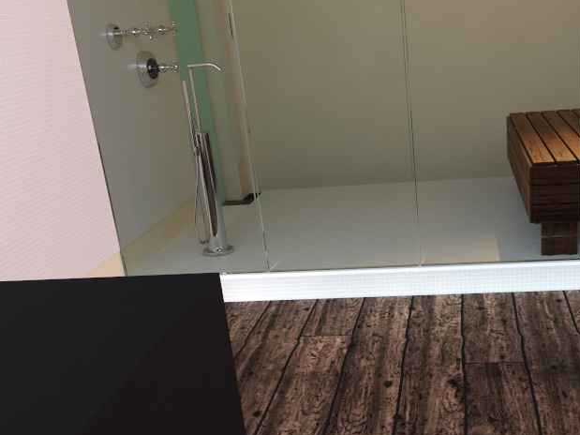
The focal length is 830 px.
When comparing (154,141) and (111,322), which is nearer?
(111,322)

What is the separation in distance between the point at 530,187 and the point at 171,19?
161cm

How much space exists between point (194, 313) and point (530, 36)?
2351 millimetres

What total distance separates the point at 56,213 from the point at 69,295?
1.90 metres

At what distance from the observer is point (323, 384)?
9.19 ft

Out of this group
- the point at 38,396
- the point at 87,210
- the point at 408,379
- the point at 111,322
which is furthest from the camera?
the point at 87,210

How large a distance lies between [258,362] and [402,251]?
0.89 meters

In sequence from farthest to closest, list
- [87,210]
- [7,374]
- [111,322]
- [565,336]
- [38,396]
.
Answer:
[87,210] > [565,336] > [111,322] > [7,374] > [38,396]

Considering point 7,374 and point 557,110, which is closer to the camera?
point 7,374

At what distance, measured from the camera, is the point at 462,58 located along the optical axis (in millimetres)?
3319

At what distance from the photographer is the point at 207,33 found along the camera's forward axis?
348 cm

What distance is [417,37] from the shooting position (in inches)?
131

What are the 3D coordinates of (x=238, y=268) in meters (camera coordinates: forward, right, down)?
(3.75, -0.23, 0.23)

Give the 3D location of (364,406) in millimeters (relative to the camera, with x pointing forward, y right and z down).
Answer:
(2612, 237, 604)

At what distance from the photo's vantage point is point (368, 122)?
345 centimetres

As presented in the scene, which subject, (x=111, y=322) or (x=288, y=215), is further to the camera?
(x=288, y=215)

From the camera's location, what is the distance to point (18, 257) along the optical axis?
297 cm

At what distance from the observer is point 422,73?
336 cm

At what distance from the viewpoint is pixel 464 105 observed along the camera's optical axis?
11.0 ft

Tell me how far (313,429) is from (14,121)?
5.04ft

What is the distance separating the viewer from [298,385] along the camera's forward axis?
282cm

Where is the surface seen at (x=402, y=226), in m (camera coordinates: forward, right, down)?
(3.55, 0.48, 0.04)

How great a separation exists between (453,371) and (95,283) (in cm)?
163
